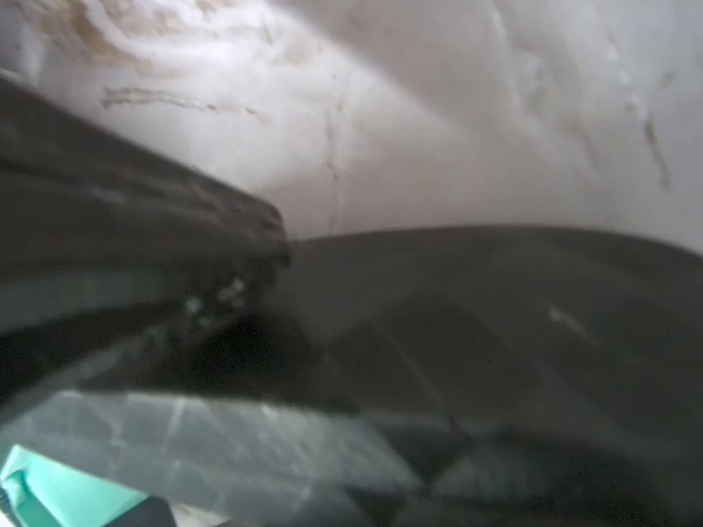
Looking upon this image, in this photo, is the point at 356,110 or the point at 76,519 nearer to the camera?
the point at 356,110

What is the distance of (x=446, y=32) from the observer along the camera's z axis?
0.09 metres

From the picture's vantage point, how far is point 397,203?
10.3cm

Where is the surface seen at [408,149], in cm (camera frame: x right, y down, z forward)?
(1.2, -2.4, 9.8)

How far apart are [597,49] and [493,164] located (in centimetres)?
2.5

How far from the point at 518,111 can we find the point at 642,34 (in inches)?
0.84

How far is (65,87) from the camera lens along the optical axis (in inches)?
4.77

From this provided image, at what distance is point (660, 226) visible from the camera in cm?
8.9

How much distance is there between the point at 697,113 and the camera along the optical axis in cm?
8.0

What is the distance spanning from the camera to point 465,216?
99 millimetres

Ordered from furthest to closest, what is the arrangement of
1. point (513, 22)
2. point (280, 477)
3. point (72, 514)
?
1. point (72, 514)
2. point (513, 22)
3. point (280, 477)

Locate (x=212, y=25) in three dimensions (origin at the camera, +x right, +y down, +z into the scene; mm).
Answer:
(-35, -55, 100)

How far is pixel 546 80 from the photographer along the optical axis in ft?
0.28

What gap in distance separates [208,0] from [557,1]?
0.07 meters

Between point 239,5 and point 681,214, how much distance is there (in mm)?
100

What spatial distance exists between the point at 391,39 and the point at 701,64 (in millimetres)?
53

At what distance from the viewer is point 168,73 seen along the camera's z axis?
109 millimetres

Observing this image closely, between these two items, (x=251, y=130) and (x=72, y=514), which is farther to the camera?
(x=72, y=514)

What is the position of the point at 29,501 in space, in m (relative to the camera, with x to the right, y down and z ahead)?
(-0.189, 0.130, 0.233)

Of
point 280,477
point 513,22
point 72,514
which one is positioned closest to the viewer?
point 280,477

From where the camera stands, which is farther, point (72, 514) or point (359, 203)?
point (72, 514)

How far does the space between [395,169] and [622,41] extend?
45 mm

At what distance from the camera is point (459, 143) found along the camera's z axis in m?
0.09
